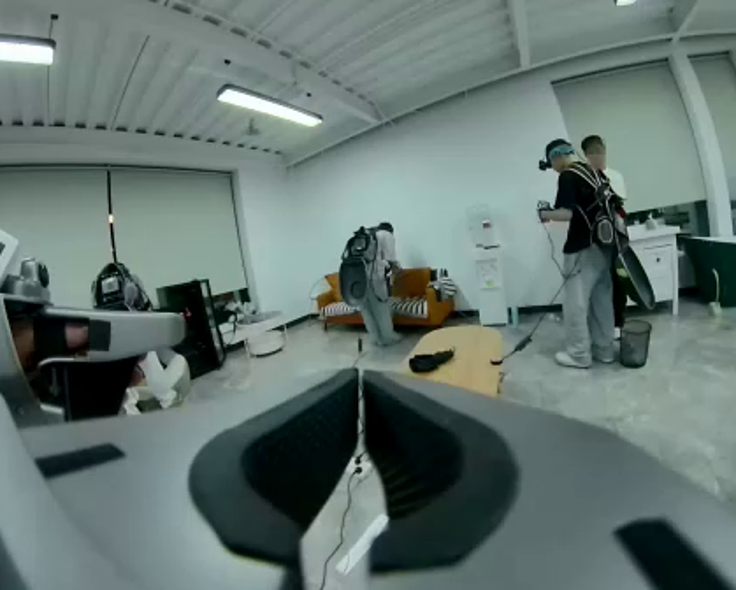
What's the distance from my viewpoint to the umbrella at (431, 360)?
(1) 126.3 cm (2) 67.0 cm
1

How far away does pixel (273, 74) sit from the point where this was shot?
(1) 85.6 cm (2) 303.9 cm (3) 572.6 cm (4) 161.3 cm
4

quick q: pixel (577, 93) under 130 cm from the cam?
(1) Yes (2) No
2

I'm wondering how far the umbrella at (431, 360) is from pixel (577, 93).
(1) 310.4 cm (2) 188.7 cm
1

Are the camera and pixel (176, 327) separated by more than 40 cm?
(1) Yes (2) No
2

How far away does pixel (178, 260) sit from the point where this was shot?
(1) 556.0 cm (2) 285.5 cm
2

